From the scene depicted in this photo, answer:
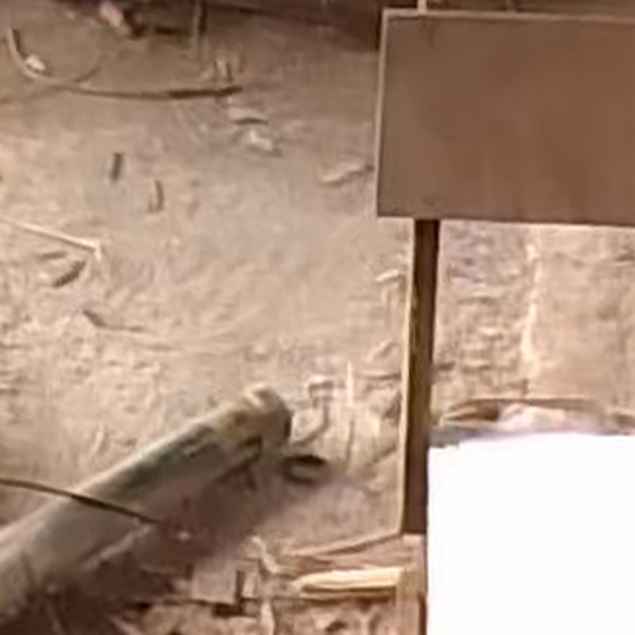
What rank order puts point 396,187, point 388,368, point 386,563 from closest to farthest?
point 396,187 → point 386,563 → point 388,368

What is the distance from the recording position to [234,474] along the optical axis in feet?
4.49

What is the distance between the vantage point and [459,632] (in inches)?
42.46

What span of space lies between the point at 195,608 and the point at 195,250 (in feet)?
1.61

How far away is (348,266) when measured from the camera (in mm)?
1669

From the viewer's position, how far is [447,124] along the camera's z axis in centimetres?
108.6

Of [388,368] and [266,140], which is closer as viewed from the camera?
[388,368]

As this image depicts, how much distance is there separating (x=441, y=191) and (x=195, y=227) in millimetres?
615

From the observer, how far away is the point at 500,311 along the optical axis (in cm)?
162.4

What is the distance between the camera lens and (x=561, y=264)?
1.65 metres

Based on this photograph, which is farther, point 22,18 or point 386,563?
point 22,18

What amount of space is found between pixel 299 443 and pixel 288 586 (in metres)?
0.17

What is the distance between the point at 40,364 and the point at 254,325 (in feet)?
0.77

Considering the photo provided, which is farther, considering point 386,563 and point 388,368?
point 388,368

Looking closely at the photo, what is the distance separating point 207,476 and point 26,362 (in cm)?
27.2

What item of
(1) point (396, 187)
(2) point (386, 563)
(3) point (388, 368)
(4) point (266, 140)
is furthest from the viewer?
(4) point (266, 140)

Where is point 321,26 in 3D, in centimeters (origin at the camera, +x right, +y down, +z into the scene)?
(0.4, -36.8, 192.1)

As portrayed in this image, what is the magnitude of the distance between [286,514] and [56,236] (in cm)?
47.7

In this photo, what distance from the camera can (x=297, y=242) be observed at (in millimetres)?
1697

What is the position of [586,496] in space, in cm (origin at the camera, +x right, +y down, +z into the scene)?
(20.8, 13.9, 116.8)

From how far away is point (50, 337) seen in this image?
1551 millimetres

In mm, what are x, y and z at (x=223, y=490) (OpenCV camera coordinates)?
(-86, 158, 1357)

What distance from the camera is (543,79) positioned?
3.587 ft
